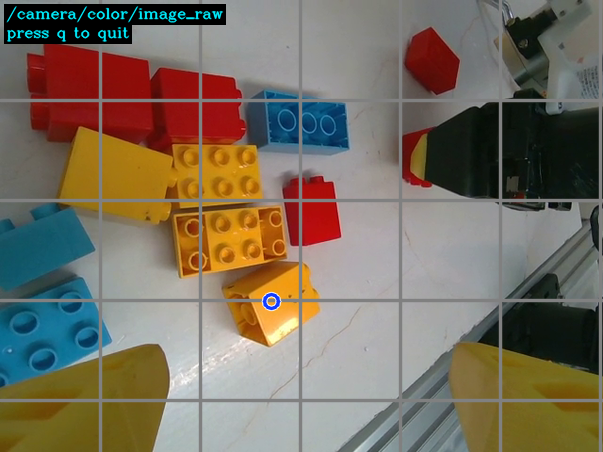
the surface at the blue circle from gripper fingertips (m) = 0.10
